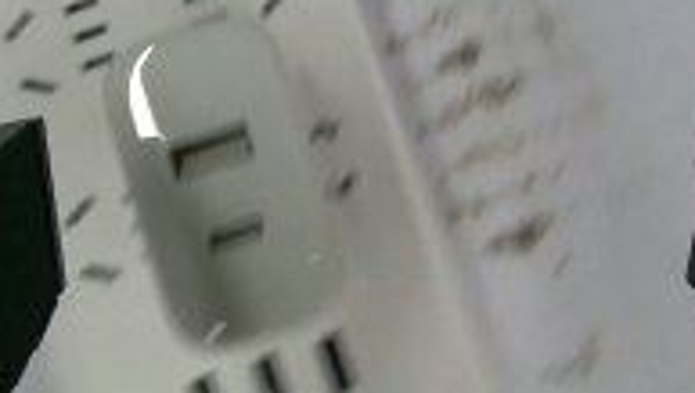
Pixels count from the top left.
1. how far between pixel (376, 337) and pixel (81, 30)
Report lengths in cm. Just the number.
9.0
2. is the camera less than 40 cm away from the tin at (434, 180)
not visible
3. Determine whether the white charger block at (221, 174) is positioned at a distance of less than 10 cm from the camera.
no
